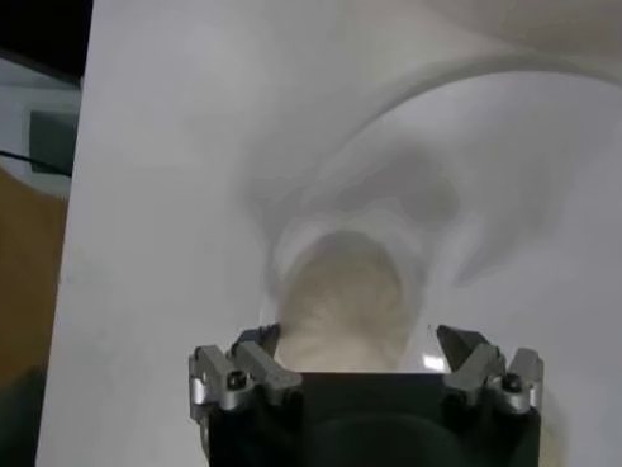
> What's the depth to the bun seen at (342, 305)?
9.2 in
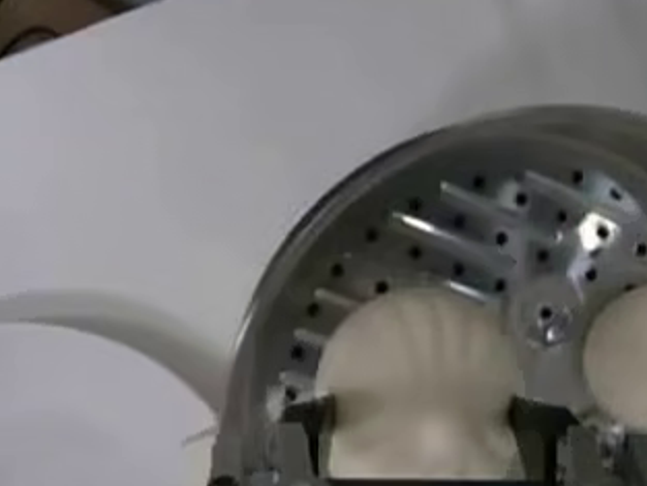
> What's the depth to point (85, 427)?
19.0 in
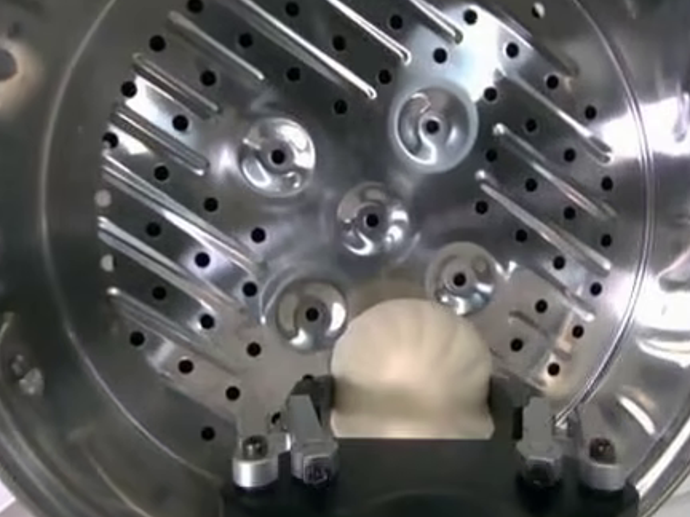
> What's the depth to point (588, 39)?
9.5 in
